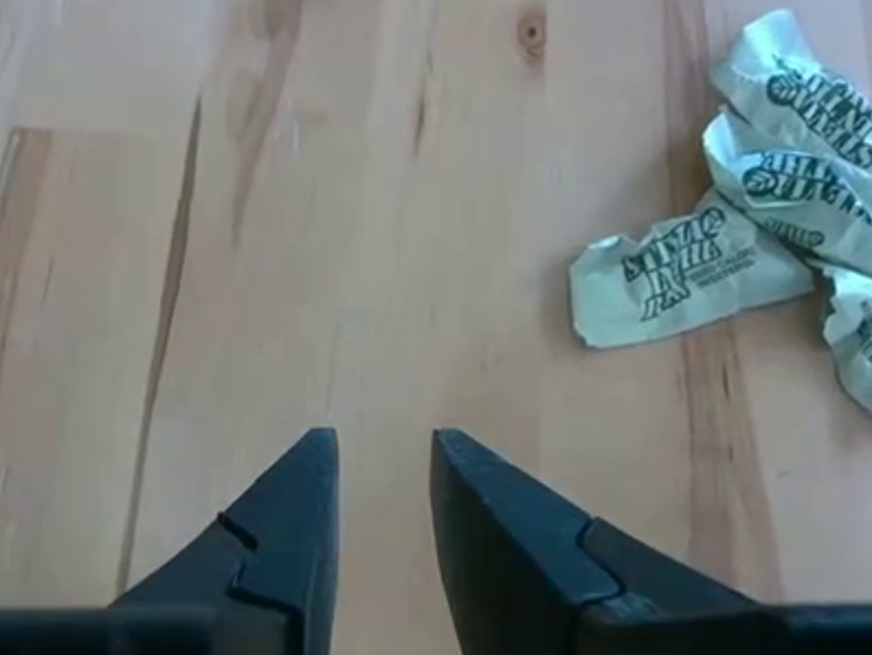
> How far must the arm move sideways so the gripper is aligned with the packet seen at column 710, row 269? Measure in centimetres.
Right: 7.8 cm
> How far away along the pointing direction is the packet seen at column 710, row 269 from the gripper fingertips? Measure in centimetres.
About 6.6 cm
